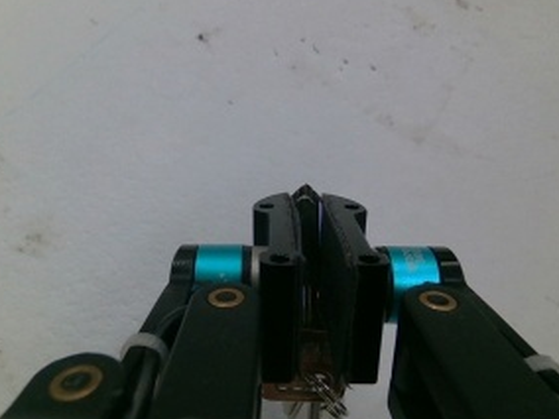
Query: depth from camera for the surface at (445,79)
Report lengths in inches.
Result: ~8.6in
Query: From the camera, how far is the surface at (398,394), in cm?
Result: ~7.6cm
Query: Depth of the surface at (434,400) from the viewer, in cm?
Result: ~6.1cm
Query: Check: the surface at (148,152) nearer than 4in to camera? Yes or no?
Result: No
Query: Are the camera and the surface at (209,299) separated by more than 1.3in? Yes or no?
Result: Yes
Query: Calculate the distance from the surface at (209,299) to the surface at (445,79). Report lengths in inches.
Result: ~7.6in
